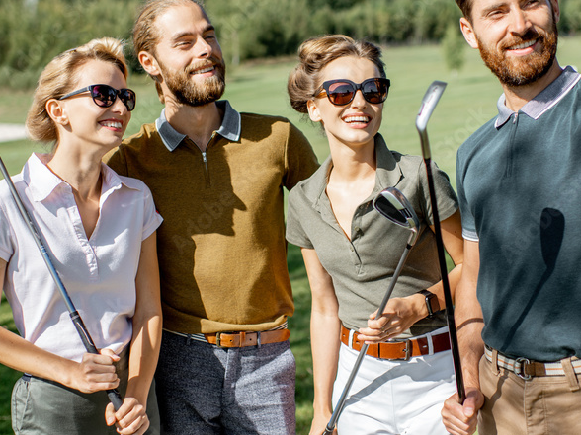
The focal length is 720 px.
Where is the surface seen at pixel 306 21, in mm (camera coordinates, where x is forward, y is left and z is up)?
(65439, -1500, 17953)

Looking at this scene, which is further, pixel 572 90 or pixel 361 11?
pixel 361 11

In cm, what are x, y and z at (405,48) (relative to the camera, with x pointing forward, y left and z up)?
(6970, -1125, 1650)

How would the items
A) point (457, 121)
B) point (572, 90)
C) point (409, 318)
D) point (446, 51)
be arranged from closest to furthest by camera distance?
point (572, 90) < point (409, 318) < point (457, 121) < point (446, 51)

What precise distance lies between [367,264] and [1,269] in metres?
1.41

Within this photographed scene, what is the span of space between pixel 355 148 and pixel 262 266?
0.71 m

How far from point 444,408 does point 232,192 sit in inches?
52.8

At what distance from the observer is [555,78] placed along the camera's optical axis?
249 cm

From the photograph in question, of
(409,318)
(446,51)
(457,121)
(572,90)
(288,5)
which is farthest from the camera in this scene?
(288,5)

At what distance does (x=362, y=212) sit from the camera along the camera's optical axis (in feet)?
9.70

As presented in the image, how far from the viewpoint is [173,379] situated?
3.32 metres

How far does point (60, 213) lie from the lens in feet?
9.40

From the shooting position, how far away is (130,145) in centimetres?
347

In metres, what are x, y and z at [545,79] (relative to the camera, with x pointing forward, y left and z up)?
(2.49, -0.90, 0.49)

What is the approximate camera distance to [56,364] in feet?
8.91

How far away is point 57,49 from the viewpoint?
4301 cm

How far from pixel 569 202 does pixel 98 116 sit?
5.97 ft

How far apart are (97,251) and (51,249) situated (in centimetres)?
17

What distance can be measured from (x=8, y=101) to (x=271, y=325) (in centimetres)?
4035

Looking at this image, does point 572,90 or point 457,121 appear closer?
point 572,90

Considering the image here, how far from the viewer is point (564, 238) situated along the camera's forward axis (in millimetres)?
2335

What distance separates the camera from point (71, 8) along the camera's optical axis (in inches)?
2318

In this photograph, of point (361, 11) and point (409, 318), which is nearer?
point (409, 318)
